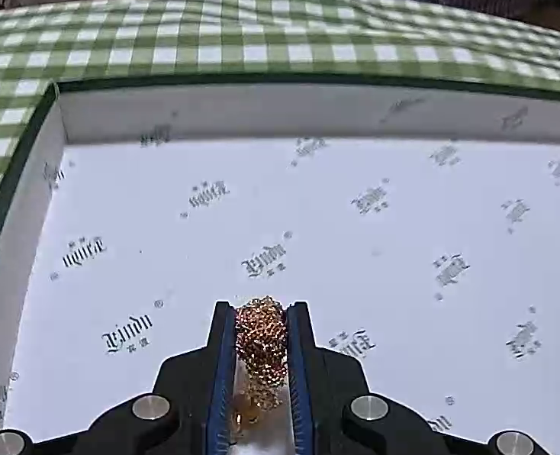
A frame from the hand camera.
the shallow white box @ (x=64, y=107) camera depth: 0.21 m
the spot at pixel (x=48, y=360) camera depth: 0.14 m
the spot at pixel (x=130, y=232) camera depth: 0.19 m
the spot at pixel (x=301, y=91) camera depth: 0.22 m
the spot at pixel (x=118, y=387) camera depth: 0.14 m
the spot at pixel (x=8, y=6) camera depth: 1.05 m
